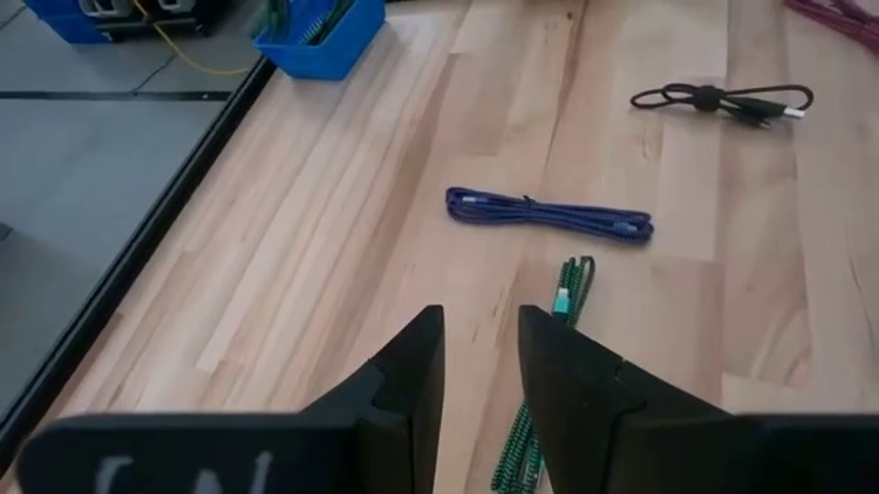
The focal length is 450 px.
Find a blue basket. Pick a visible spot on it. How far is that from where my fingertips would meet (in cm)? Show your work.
Where the fingertips would meet: pixel (484, 328), depth ≈ 11.0 cm
Blue basket: pixel (324, 61), depth ≈ 50.9 cm
Ahead = object depth − fingertip depth = 50.9 − 11.0 = 39.9 cm
Right of the fingertips ≈ -14.6 cm
Down from the fingertips ≈ -23.8 cm
Distance = √(ahead² + right² + down²) = √(39.9² + (-14.6)² + (-23.8)²) = 48.7 cm
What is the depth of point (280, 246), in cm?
42.5
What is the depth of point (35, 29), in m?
3.372
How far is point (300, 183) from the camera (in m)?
0.465
